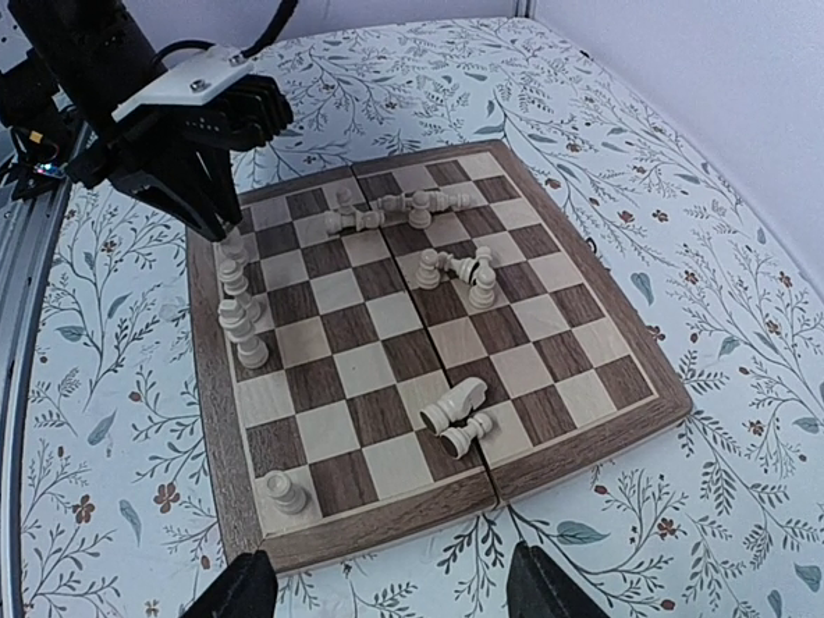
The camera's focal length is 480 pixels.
<question>how much further does the gripper need to advance to be level with the board at (369, 347)
Give it in cm.</question>
<answer>18.9</answer>
<question>Hey, is the hand aimed at the board at (369, 347) to within about 2 centimetres? (Y/N)</question>
<answer>N</answer>
<question>can u tell if the pale pawn at (238, 330) is left or right of gripper</question>
<answer>left</answer>
<question>Robot, how far forward along the tool axis is the pale pawn at (238, 330) from your fingertips? Give it in cm.</question>
<answer>19.0</answer>
